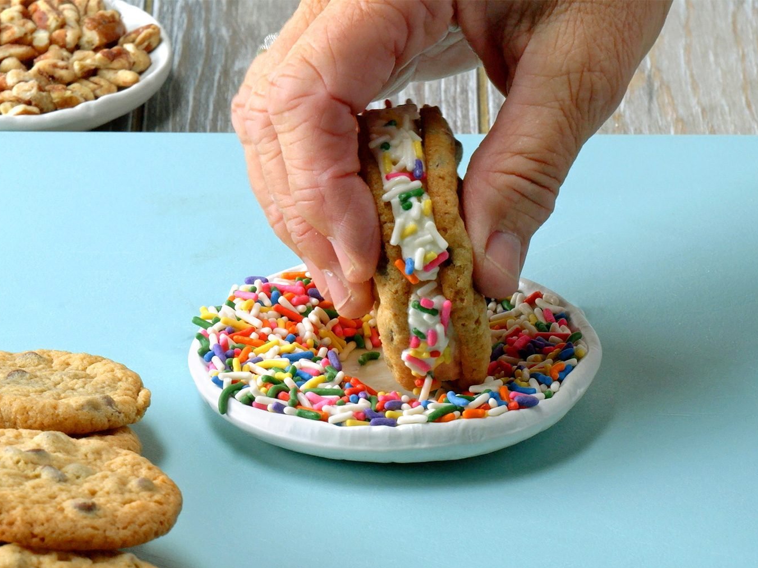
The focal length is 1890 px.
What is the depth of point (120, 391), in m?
0.53
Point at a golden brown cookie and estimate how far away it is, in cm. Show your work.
Pixel: (449, 231)
Opposite edges: (400, 106), (449, 382)
Size in the image = √((449 - 400)² + (382 - 106)²) = 280 px
Real size ≈ 7.8 cm
Distance = focal length × real size / size in the image = 1890 × 7.8 / 280 = 52.6 cm
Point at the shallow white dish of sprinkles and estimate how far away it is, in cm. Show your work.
Pixel: (418, 433)
Opposite edges: (215, 411), (584, 391)
Size in the image = √((584 - 215)² + (411 - 391)²) = 370 px
Real size ≈ 10.3 cm
Distance = focal length × real size / size in the image = 1890 × 10.3 / 370 = 52.6 cm
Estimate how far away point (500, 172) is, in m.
0.52
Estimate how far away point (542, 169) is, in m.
0.52
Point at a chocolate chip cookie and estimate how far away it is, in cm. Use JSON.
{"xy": [25, 389], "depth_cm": 52.4}
